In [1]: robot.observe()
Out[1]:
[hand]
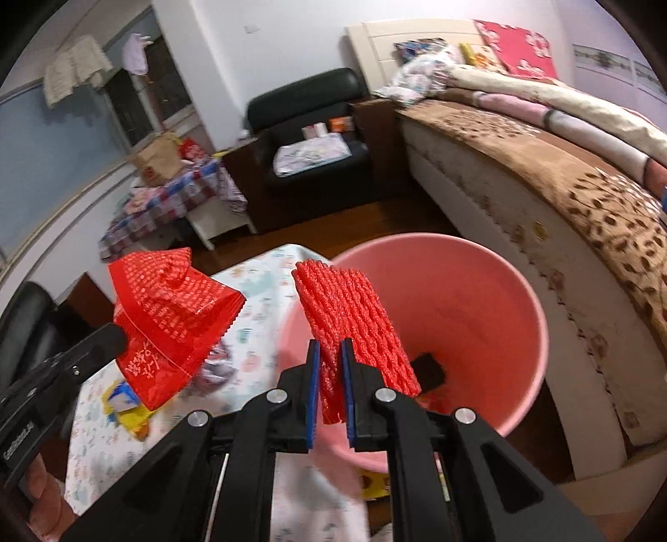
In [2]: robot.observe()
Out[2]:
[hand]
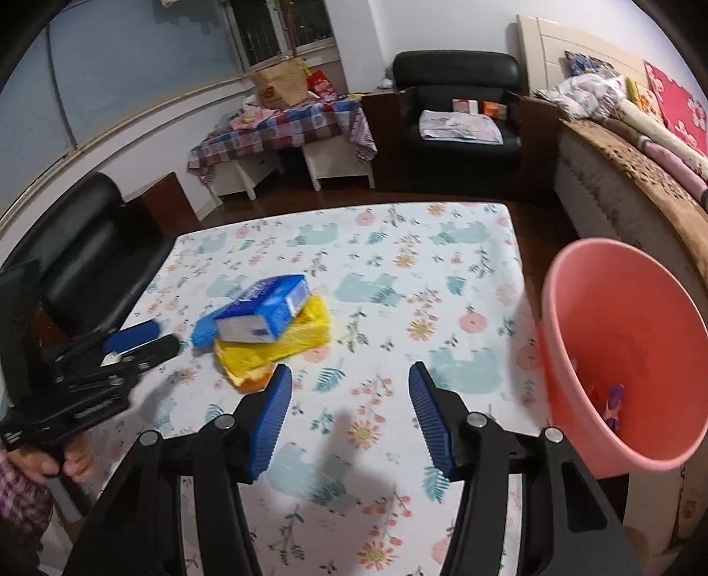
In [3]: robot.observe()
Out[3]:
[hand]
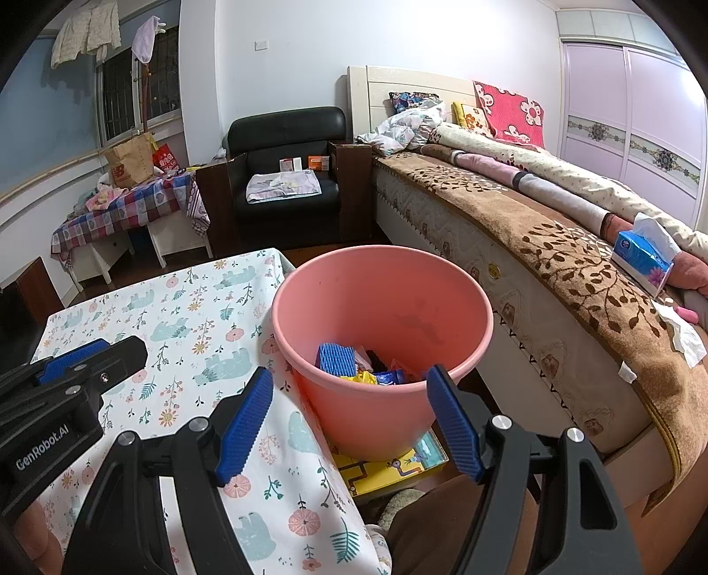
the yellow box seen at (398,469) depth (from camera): 0.33 meters
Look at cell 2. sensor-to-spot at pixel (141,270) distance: 0.78 meters
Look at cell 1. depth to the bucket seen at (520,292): 0.17 meters
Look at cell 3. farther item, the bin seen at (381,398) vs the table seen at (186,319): the table
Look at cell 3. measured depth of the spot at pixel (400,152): 1.29 meters
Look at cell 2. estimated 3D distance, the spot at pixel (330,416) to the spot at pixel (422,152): 1.20 meters
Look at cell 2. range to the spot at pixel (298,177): 1.80 meters
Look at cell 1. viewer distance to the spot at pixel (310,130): 1.33 meters
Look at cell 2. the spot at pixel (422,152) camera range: 1.06 meters
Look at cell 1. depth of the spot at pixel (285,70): 1.32 meters
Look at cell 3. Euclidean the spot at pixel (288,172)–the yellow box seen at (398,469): 1.50 meters
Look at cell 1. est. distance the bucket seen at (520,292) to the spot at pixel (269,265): 0.31 meters
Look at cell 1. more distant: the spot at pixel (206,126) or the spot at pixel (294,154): the spot at pixel (206,126)
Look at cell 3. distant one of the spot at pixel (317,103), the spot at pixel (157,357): the spot at pixel (317,103)
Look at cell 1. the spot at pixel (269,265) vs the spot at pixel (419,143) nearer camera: the spot at pixel (269,265)
